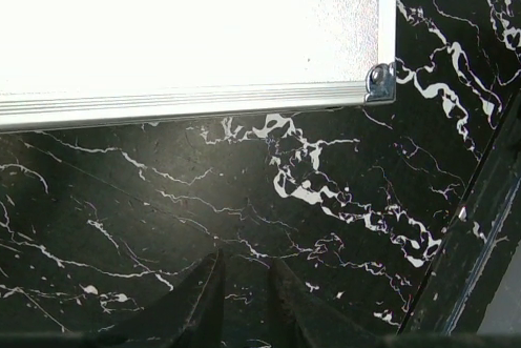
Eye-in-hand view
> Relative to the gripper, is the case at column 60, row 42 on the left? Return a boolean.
true
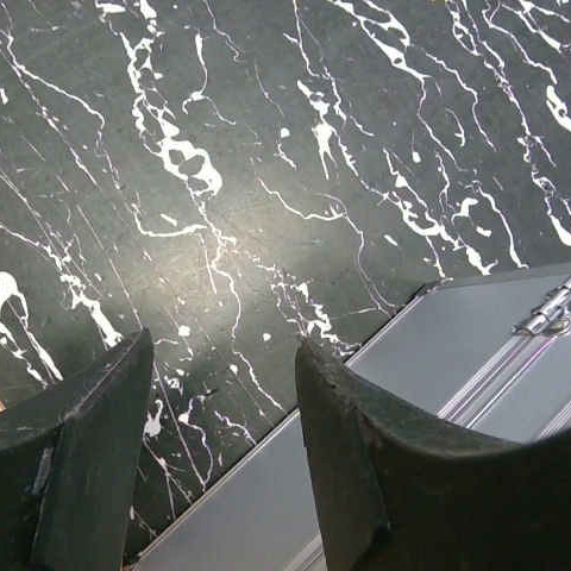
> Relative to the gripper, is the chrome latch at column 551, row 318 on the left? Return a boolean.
false
